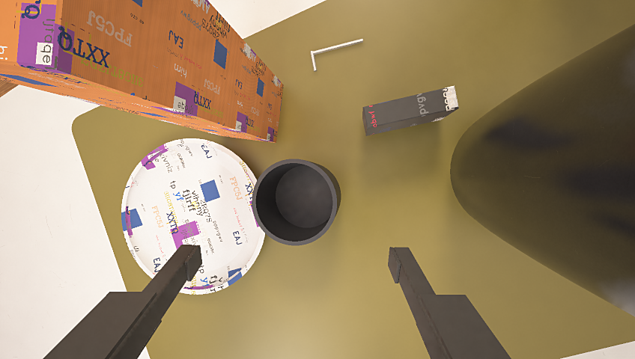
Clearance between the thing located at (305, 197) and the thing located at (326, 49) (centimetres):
8.0
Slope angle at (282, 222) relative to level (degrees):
88
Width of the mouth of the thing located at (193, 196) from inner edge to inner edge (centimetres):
13.5
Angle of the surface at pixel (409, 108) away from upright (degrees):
90
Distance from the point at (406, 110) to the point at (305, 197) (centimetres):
11.0
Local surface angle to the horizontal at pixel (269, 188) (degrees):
89
